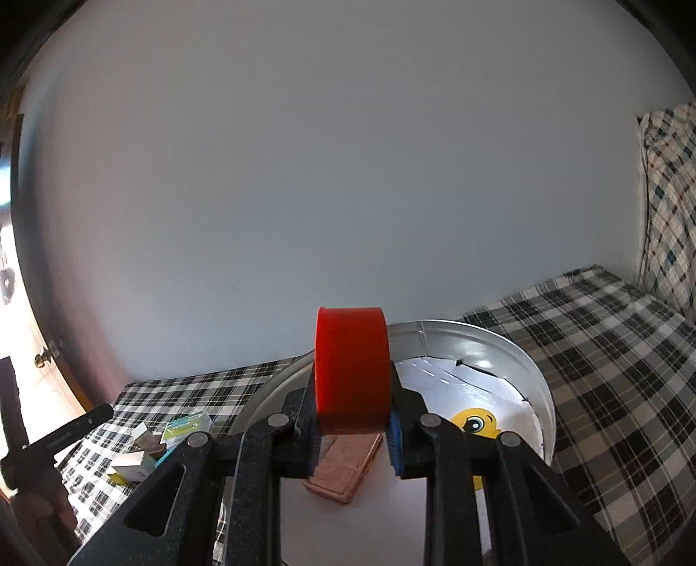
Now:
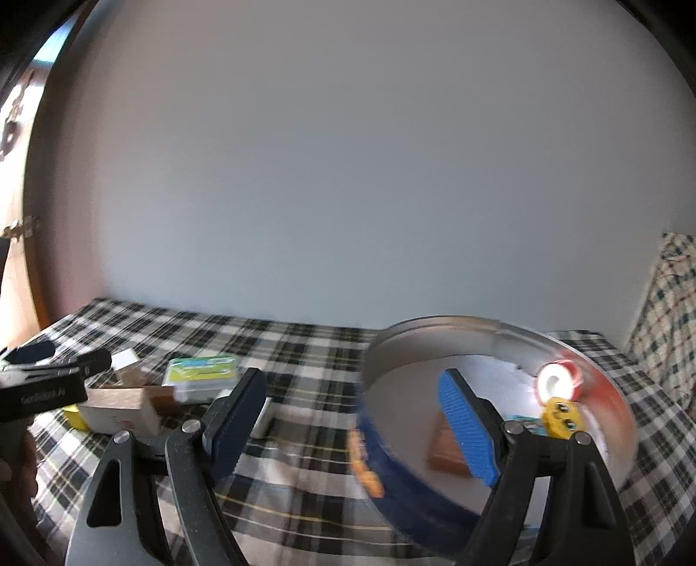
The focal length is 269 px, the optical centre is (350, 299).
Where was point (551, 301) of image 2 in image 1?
[513, 259]
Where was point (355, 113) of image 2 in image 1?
[227, 173]
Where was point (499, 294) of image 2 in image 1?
[439, 276]
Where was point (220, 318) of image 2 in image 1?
[210, 375]
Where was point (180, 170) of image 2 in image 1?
[138, 272]
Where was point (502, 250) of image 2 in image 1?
[421, 231]
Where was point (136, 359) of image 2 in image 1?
[147, 427]
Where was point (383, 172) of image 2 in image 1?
[269, 213]
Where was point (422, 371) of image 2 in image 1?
hidden
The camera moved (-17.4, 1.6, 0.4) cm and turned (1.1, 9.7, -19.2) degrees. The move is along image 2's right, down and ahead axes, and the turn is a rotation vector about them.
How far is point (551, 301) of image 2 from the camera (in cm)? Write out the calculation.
Match in image 1: (513, 259)
Lens distortion: too large to triangulate
Depth ≈ 39.1 cm
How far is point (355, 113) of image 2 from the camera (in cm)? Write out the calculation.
Match in image 1: (227, 173)
Lens distortion: too large to triangulate
Depth ≈ 30.8 cm
